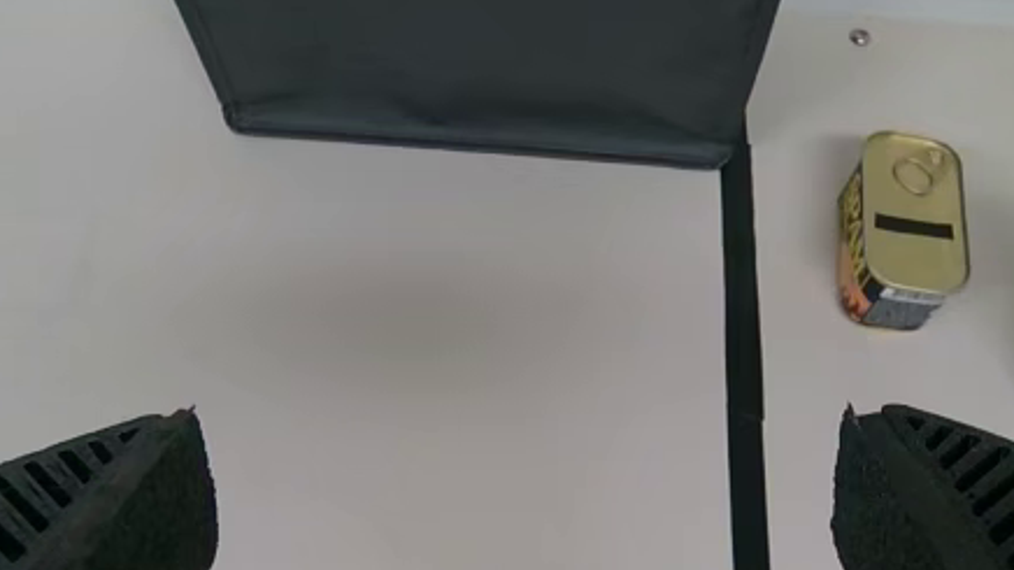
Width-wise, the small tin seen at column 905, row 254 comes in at 64 mm.
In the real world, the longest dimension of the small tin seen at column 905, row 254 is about 110 mm.
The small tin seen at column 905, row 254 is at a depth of 473 mm.
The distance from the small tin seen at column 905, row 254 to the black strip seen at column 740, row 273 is 89 mm.
